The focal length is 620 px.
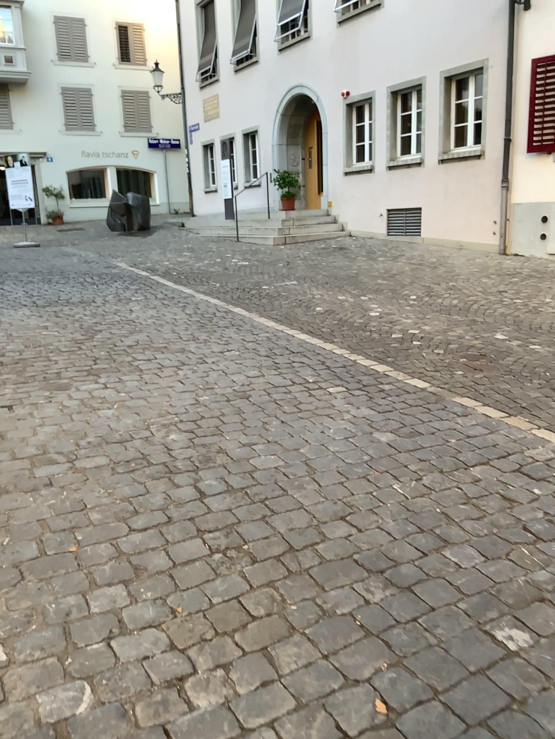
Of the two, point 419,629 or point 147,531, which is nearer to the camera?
point 419,629

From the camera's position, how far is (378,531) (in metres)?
2.51

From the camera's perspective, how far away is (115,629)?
1885mm

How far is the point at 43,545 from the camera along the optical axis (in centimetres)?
228

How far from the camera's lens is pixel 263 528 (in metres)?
2.48

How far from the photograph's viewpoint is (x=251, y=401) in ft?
13.0

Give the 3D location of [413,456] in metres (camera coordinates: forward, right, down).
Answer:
(3.25, 0.72, 0.50)

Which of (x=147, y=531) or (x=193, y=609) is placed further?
(x=147, y=531)

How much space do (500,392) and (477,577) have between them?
7.42ft

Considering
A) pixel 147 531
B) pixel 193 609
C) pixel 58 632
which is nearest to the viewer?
pixel 58 632

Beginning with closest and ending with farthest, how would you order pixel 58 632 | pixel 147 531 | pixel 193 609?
pixel 58 632
pixel 193 609
pixel 147 531

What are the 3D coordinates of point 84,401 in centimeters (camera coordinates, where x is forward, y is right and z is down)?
(380, -118, 24)

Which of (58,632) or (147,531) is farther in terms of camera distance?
(147,531)

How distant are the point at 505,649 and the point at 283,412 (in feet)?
6.87

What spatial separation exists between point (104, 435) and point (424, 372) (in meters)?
2.52

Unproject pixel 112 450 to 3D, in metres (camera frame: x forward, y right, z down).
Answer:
(3.12, -0.82, 0.45)

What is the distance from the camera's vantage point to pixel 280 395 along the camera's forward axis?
4.10 metres

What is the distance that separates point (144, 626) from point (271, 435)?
1.62 metres

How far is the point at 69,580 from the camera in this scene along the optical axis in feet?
6.90

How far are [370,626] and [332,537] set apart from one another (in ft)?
1.73

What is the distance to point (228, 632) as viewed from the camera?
74.9 inches

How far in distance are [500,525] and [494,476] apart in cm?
49

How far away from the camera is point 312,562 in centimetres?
227
